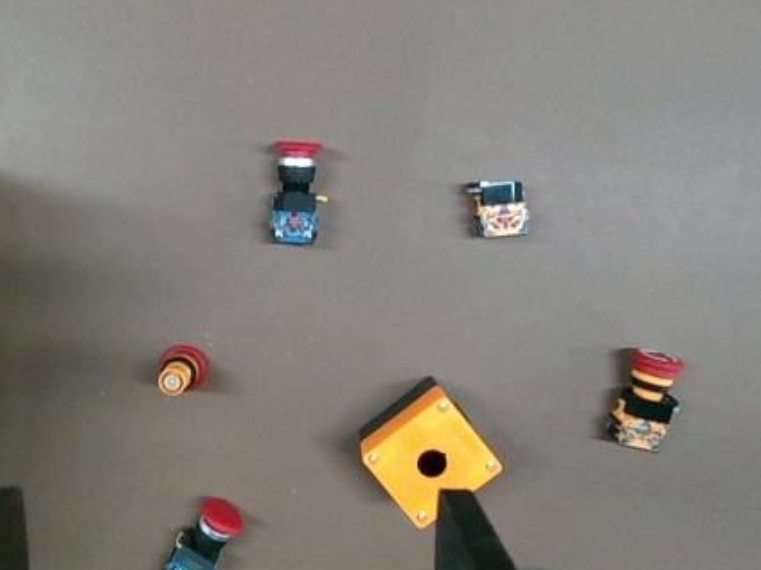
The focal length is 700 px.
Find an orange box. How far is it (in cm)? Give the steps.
Location: (421, 446)
Edges: (384, 487), (468, 421)
Span in pixels = √((468 − 384)² + (487 − 421)²) = 107 px
True span ≈ 7.8 cm
Distance = focal length × true span ÷ span in pixels = 700 × 7.8 ÷ 107 = 51.0 cm
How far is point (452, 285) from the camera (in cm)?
55.4
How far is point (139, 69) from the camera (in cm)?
54.7
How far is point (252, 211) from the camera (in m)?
0.555
